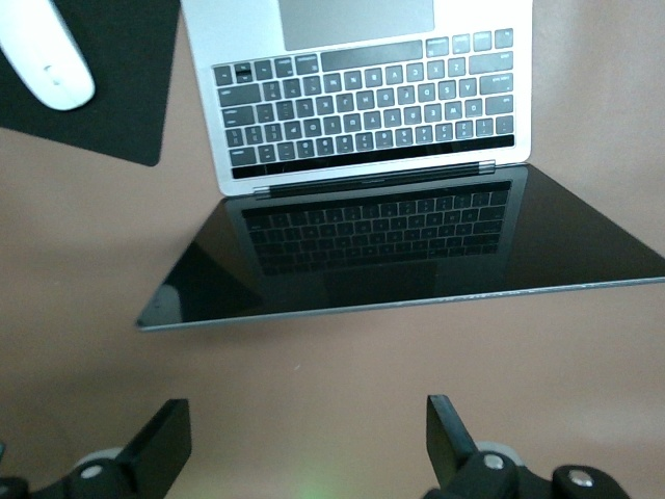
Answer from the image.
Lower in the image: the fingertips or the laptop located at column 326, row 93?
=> the fingertips
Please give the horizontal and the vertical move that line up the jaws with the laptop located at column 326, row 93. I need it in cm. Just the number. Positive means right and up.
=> +0.2, +19.2
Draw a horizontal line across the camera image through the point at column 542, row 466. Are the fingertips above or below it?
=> above
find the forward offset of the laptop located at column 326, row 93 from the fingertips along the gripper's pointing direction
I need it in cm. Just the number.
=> 22.4
